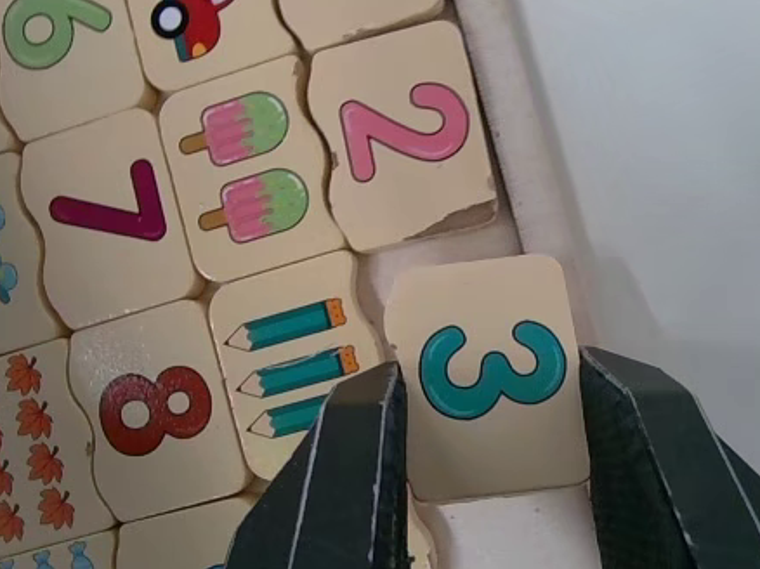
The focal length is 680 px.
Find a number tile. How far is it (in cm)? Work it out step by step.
Location: (481, 335)
Endpoints: (471, 263), (501, 494)
Size in the image = sqrt((501 - 471)**2 + (494 - 263)**2) = 233 px
True size ~ 3.5 cm
Depth = focal length * true size / size in the image = 680 * 3.5 / 233 = 10.2 cm
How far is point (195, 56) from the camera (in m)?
0.12
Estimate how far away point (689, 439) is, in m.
0.07
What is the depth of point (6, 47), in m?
0.13
